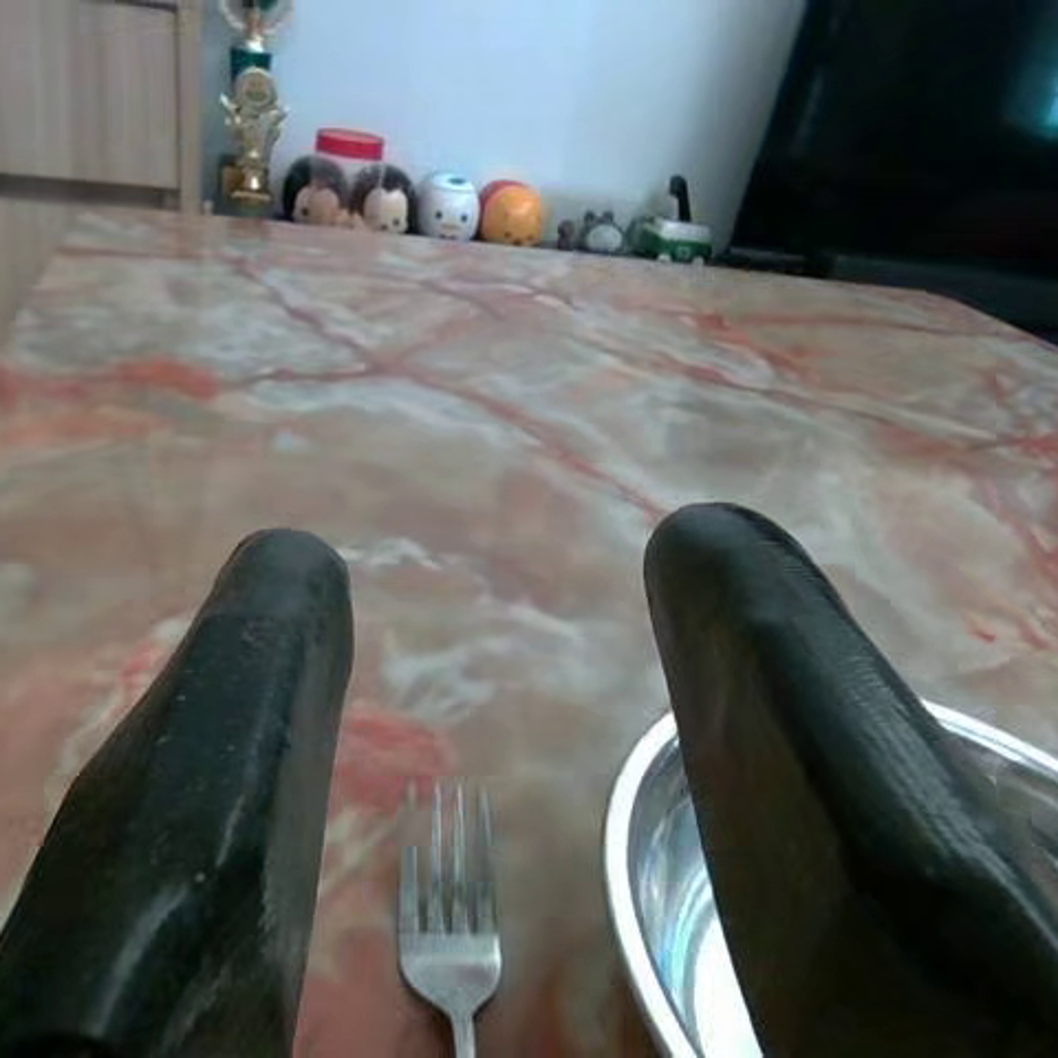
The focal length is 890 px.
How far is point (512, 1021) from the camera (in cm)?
18.5
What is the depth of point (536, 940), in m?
0.202
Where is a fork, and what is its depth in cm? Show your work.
Position in the image: (448, 935)
Endpoints: (397, 918), (499, 918)
Size in pixels = 499 − 397 = 102 px
Actual size ≈ 2.4 cm
Depth = focal length × actual size / size in pixels = 890 × 2.4 / 102 = 20.9 cm
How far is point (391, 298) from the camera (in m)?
0.605
